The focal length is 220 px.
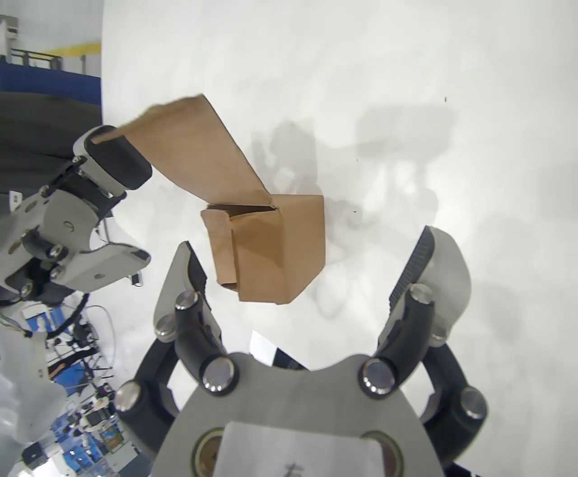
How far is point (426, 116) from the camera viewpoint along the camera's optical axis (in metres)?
0.161

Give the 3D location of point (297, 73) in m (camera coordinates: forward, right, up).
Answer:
(0.200, 0.000, 0.144)

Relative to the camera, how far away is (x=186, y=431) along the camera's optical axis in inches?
1.85

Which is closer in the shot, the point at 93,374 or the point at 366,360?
the point at 366,360

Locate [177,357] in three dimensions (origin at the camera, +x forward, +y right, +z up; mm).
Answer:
(76, -45, -49)

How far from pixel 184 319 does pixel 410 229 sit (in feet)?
0.585

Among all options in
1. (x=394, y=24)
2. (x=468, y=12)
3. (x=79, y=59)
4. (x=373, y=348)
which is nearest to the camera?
(x=468, y=12)

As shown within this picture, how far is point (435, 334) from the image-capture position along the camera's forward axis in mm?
75

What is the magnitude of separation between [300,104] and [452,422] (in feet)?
0.763

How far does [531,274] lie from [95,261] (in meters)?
0.285

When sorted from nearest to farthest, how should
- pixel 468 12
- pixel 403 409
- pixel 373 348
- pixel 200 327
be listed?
pixel 403 409, pixel 200 327, pixel 468 12, pixel 373 348

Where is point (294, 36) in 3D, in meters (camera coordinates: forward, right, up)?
(0.193, -0.004, 0.175)

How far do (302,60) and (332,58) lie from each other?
2.9 cm

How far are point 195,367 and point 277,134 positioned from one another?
0.215 meters

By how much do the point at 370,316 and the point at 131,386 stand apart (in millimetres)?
209

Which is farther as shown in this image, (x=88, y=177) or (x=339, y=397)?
(x=88, y=177)

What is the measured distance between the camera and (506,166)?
14.5 cm

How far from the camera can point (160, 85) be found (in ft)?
0.974

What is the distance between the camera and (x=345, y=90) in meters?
0.184

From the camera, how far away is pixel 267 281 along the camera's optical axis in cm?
16.5

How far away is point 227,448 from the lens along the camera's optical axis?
0.044 metres

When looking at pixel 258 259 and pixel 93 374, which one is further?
pixel 93 374

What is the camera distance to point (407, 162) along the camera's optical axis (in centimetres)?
17.4
